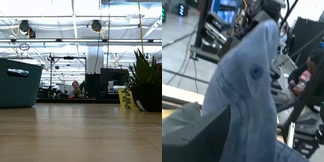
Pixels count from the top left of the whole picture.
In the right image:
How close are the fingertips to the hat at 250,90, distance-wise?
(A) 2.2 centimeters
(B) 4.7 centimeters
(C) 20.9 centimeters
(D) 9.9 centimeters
A
